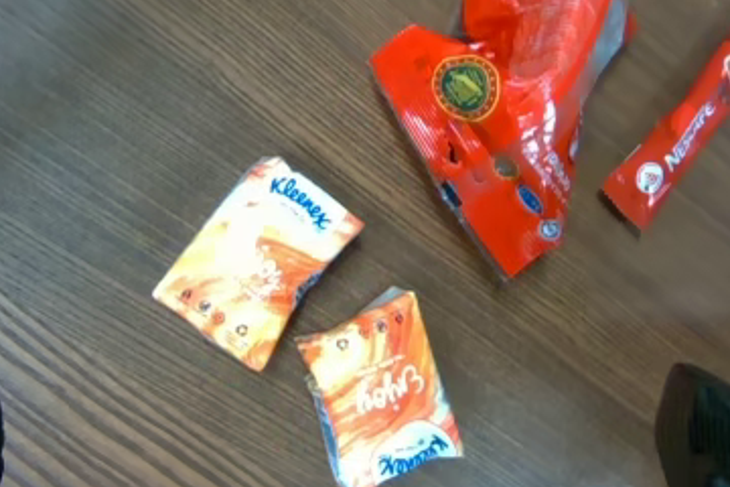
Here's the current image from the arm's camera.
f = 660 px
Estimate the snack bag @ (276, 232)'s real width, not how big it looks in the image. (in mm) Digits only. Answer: 48
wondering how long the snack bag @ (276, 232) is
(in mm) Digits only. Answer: 70
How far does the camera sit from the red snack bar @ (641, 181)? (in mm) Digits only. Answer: 323
